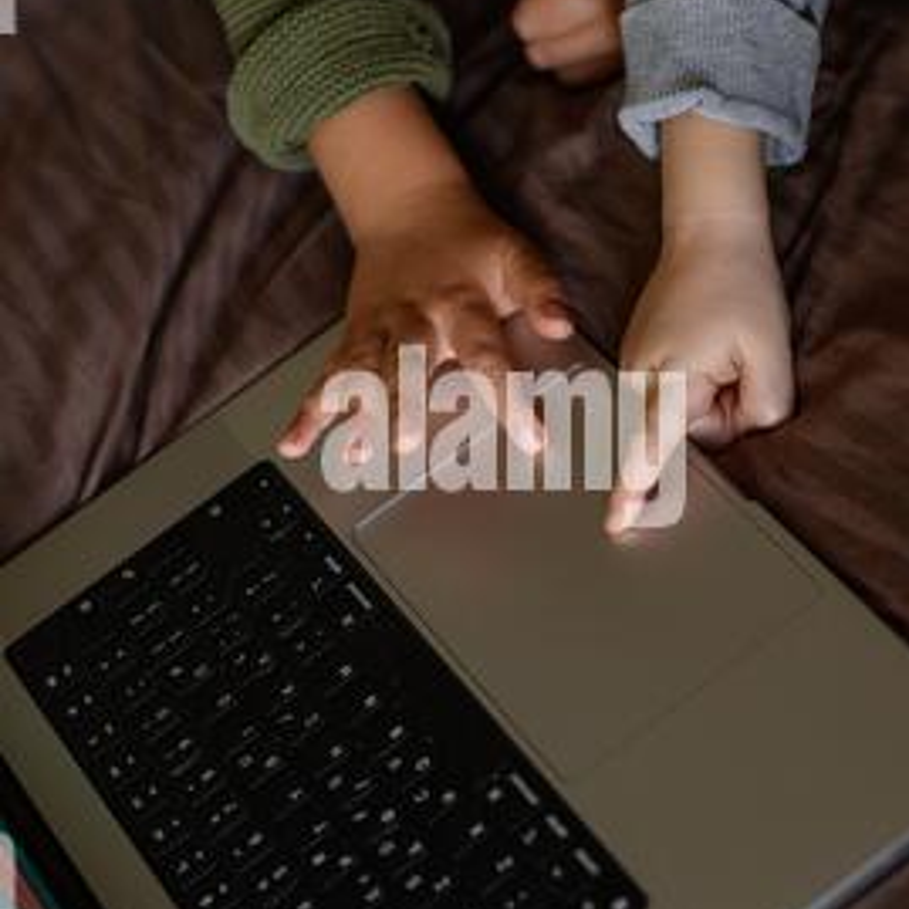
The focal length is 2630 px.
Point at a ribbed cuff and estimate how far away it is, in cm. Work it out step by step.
Location: (332, 65)
Opposite edges: (231, 119), (434, 15)
Apparent size = √((434 − 231)² + (119 − 15)²) = 228 px
Physical size ≈ 8.5 cm
Distance = focal length × physical size ÷ apparent size = 2630 × 8.5 ÷ 228 = 98.0 cm
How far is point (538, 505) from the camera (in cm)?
88.6
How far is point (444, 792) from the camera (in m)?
0.840
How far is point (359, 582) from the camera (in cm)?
88.9
